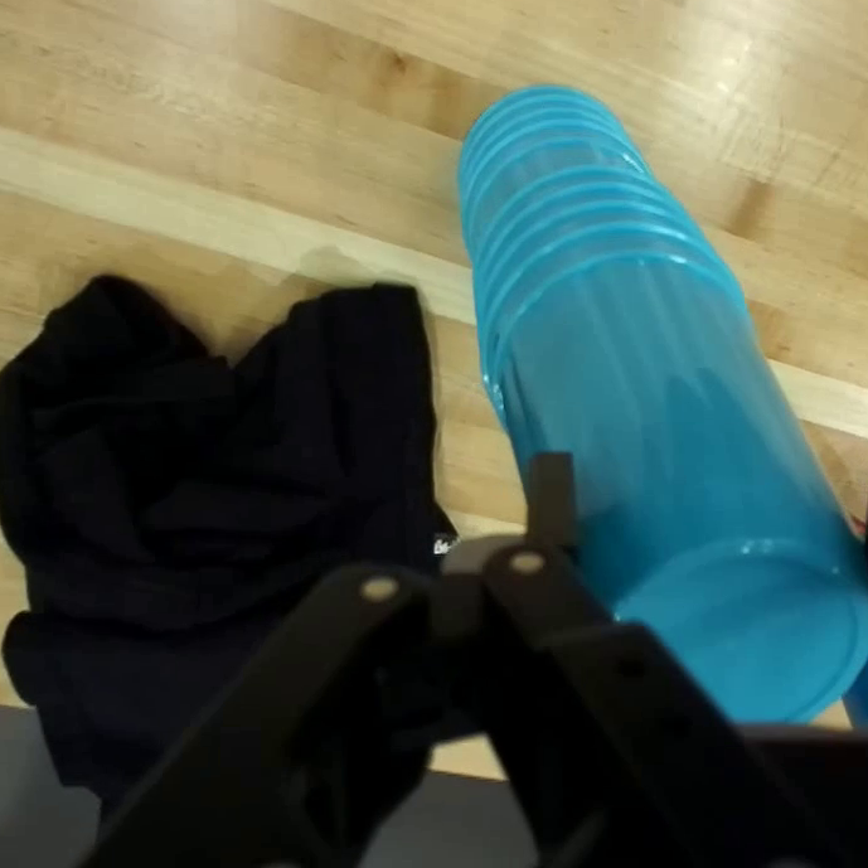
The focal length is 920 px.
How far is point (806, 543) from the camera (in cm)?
15.5
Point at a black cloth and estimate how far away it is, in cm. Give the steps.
Location: (202, 479)
Endpoints: (15, 552), (445, 519)
Size in pixels = √((445 - 15)² + (552 - 519)²) = 431 px
Real size ≈ 17.5 cm
Distance = focal length · real size / size in pixels = 920 · 17.5 / 431 = 37.4 cm
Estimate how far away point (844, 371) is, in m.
0.457
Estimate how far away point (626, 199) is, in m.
0.240
